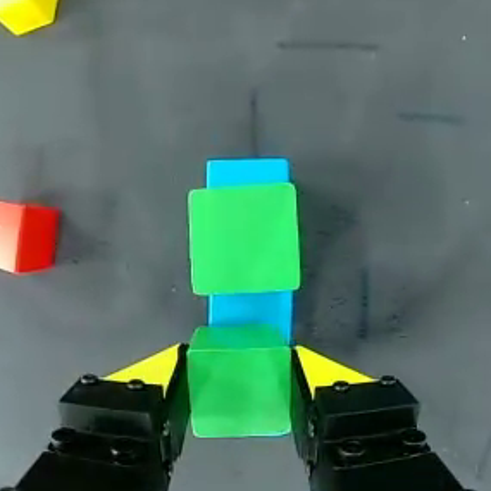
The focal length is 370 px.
**With depth measured from the camera, does `depth(the green cube at (243, 226)) > depth(the yellow cube at (24, 2))` hold?**
No.

**In this photo, which edge of the green cube at (243, 226) faces toward the yellow cube at (24, 2): left or right?**
Left.

**To increase the gap between the yellow cube at (24, 2) and the green cube at (243, 226) by moving only the yellow cube at (24, 2), do I sweep it right or left in the image?**
Left.

**If the green cube at (243, 226) were perfectly sharp in this shot, would any blur on the yellow cube at (24, 2) come from it being in front of the focus or behind the focus?**
Behind the focus.

